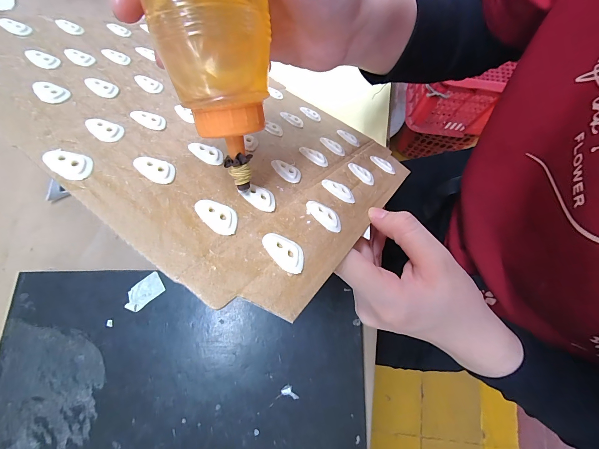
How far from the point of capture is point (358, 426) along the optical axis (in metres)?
0.23

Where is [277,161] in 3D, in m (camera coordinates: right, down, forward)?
(-0.015, -0.044, 0.198)

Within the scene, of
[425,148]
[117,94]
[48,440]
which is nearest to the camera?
[117,94]

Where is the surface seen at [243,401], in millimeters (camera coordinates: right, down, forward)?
(-46, 145, 235)

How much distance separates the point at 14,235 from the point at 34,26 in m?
0.19

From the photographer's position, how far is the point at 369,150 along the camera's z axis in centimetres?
26.8

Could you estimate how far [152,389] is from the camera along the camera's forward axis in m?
0.24

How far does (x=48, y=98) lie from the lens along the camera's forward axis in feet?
0.58

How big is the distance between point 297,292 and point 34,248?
0.988 feet

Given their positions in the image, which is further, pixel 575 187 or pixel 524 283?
pixel 524 283

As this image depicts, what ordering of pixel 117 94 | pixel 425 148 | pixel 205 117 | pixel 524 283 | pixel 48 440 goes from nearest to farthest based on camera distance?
pixel 205 117, pixel 117 94, pixel 48 440, pixel 524 283, pixel 425 148

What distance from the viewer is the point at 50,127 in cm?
16.2

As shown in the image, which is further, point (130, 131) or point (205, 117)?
point (130, 131)

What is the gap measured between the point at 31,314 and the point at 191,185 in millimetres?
216

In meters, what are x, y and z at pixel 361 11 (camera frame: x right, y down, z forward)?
(0.034, -0.118, 0.158)

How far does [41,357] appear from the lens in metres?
0.24

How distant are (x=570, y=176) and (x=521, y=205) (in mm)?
63

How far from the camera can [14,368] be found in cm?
23.5

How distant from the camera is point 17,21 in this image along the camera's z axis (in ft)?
0.72

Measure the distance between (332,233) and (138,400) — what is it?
0.703 feet

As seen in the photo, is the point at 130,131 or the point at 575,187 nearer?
the point at 130,131

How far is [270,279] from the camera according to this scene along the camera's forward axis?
13.1cm

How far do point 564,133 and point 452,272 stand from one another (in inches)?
6.56
